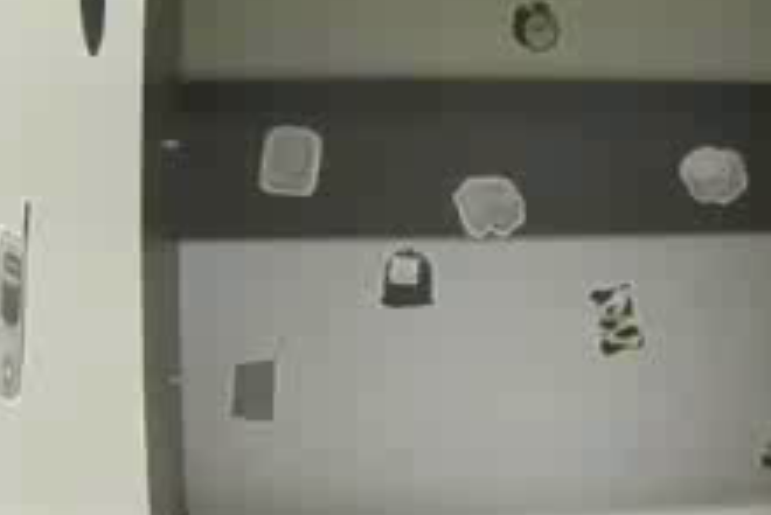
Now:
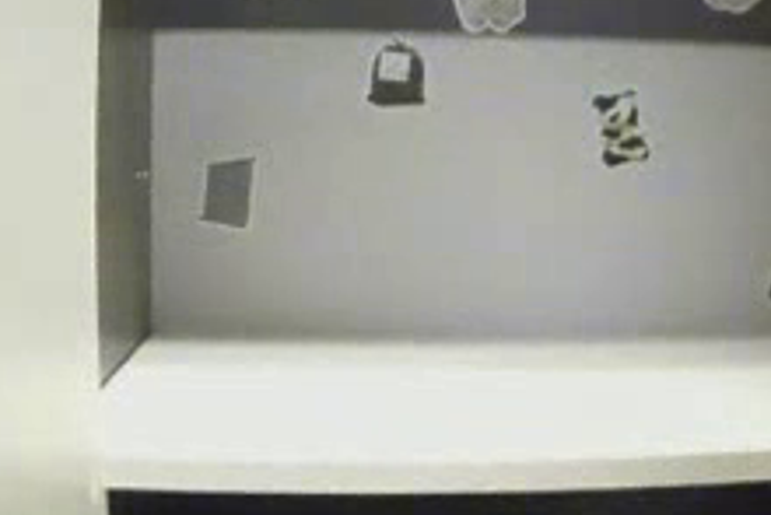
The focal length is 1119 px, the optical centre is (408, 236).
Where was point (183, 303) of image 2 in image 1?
[217, 493]
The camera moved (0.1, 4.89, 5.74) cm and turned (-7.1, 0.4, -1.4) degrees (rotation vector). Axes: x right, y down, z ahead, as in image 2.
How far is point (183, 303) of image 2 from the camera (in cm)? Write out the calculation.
Match in image 1: (217, 493)
Lens distortion: too large to triangulate
Estimated depth ≈ 70.2 cm
